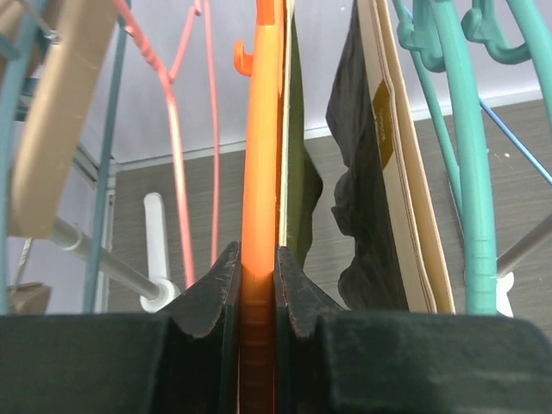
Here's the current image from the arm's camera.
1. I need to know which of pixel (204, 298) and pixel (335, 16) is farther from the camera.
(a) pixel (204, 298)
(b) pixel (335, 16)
(b)
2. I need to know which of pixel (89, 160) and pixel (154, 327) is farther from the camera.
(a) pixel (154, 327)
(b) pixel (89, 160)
(b)
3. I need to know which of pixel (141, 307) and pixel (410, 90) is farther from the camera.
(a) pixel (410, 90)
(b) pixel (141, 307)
(a)
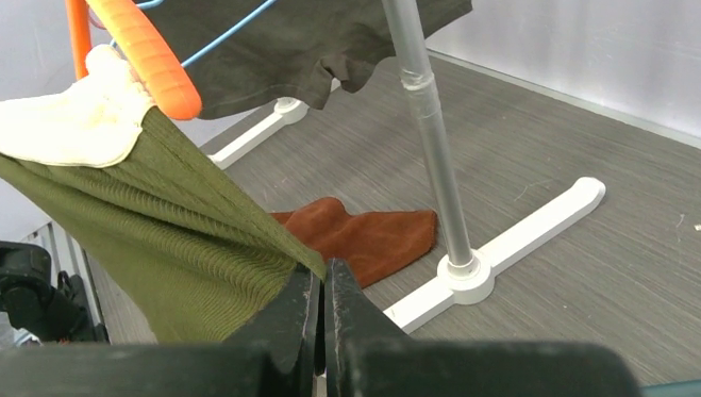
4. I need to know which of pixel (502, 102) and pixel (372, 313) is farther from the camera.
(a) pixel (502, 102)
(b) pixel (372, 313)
(a)
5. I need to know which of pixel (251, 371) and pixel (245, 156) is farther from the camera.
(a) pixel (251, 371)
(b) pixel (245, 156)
(b)
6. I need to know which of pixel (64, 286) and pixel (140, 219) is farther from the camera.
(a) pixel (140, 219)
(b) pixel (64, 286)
(b)
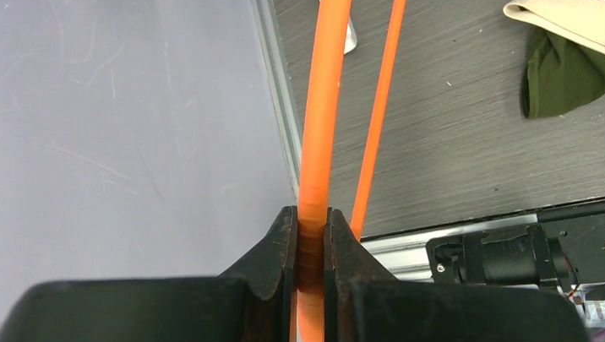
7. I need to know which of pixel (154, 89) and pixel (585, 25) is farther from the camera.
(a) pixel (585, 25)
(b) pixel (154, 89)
(b)
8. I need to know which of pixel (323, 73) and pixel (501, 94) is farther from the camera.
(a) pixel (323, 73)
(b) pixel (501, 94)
(b)
